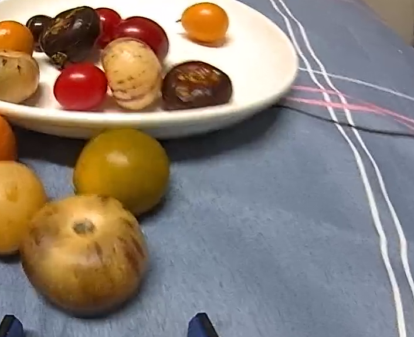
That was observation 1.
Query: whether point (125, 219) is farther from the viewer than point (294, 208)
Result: No
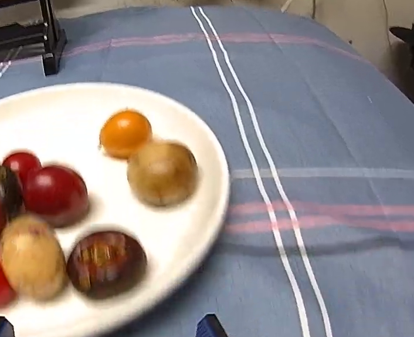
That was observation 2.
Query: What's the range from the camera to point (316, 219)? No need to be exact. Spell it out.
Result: Twenty-three centimetres
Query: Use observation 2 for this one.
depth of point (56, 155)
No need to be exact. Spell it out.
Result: Twenty-seven centimetres
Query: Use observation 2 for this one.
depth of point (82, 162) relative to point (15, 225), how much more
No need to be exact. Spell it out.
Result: Ten centimetres
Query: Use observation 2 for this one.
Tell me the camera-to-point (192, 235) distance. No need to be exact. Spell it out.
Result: Nineteen centimetres
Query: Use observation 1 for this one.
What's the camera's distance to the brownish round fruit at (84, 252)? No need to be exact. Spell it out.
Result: Eleven centimetres
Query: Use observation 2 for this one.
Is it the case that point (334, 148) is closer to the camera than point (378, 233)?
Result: No
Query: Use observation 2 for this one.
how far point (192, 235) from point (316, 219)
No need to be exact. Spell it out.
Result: Nine centimetres
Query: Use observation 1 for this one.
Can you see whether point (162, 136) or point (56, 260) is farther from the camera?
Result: Point (162, 136)
